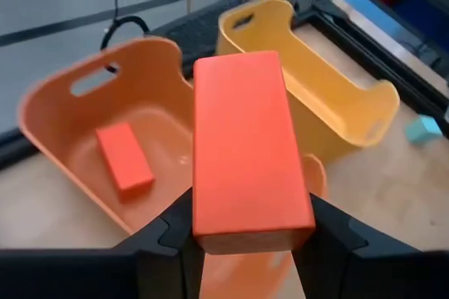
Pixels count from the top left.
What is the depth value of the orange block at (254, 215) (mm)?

70 millimetres

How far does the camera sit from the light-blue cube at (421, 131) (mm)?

393 millimetres

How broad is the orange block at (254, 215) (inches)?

1.2 inches

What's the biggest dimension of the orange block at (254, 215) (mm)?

66 millimetres

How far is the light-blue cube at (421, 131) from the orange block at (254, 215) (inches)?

17.2 inches

